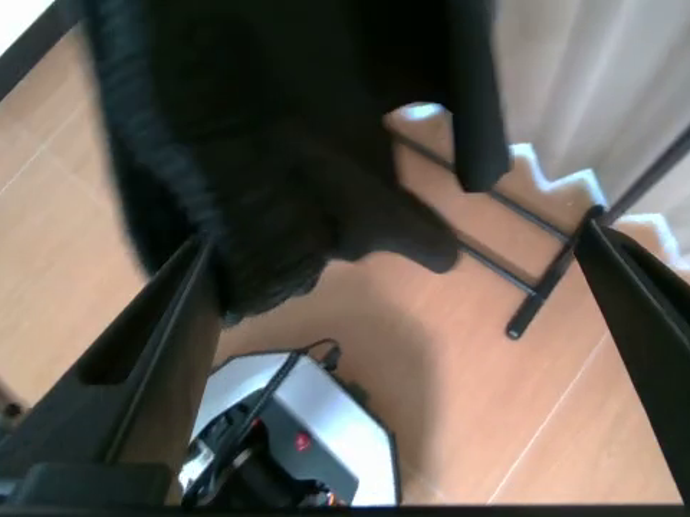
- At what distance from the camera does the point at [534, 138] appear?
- 121.2 cm
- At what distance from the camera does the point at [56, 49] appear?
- 176.8 cm
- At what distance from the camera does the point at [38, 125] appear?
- 168.2 cm
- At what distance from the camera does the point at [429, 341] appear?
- 119.7 cm
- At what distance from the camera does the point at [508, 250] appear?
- 121.3 cm
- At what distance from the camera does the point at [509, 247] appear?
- 121.4 cm
